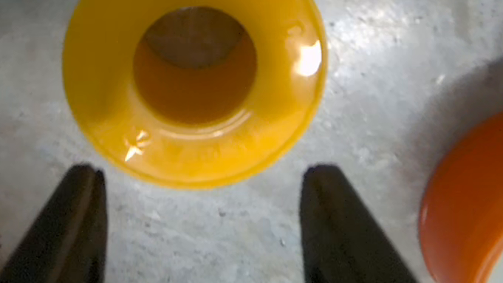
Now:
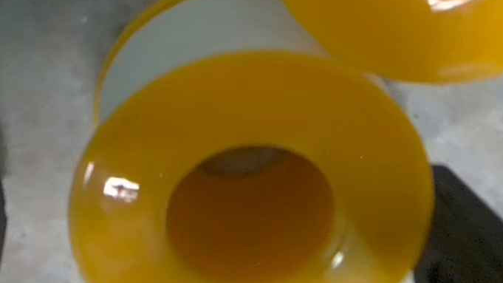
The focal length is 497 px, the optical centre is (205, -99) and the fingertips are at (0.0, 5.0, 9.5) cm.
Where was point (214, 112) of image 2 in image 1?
out of view
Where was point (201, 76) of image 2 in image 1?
out of view
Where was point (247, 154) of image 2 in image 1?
[198, 45]
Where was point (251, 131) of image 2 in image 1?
out of view
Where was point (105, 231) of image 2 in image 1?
[87, 78]
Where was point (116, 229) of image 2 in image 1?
[95, 76]
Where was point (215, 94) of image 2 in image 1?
out of view
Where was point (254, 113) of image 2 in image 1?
out of view
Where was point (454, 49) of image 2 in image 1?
out of view
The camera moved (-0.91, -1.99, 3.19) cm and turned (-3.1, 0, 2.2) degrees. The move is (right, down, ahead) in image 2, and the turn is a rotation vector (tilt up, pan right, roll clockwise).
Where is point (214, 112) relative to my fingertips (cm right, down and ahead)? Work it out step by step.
Same point in image 1: out of view, so can't triangulate
Depth by eye ≈ 7.7 cm
Right of the camera ≈ 0.2 cm
Down from the camera ≈ 3.1 cm
Offset = (right, down, depth) - fingertips = (0.2, 3.1, 7.7) - (0.0, 5.0, 9.5) = (0.2, -1.9, -1.8) cm
Would the fingertips close on that exact spot? no
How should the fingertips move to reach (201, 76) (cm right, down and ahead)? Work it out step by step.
Same point in image 1: out of view, so can't triangulate
Depth by eye ≈ 7.6 cm
Right of the camera ≈ -0.1 cm
Down from the camera ≈ 2.5 cm
Offset = (right, down, depth) - fingertips = (-0.1, 2.5, 7.6) - (0.0, 5.0, 9.5) = (-0.1, -2.5, -1.9) cm
Would the fingertips close on that exact spot? no
